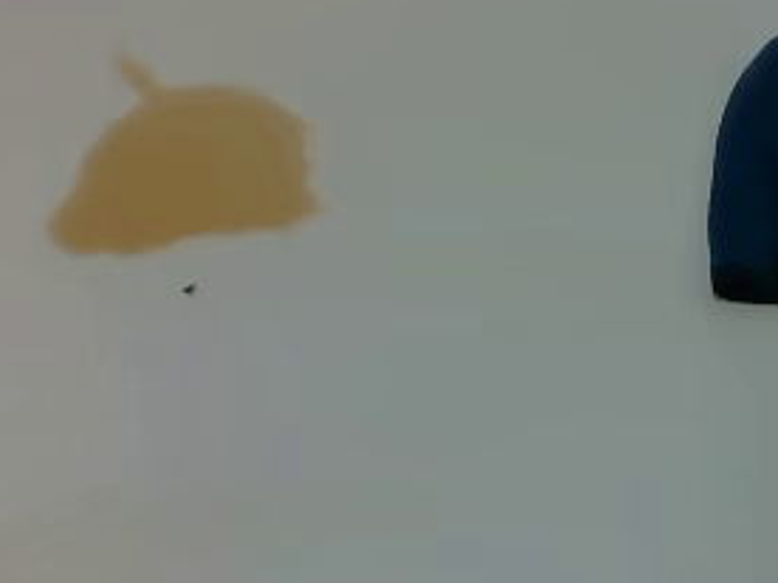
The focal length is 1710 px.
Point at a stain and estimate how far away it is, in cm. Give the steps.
Location: (207, 159)
Endpoints: (91, 151), (314, 212)
Apparent size = √((314 − 91)² + (212 − 151)²) = 231 px
Physical size ≈ 8.7 cm
Distance from the camera = focal length × physical size / apparent size = 1710 × 8.7 / 231 = 64.4 cm
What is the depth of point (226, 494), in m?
0.543
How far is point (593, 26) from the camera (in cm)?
64.7
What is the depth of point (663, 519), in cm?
53.4
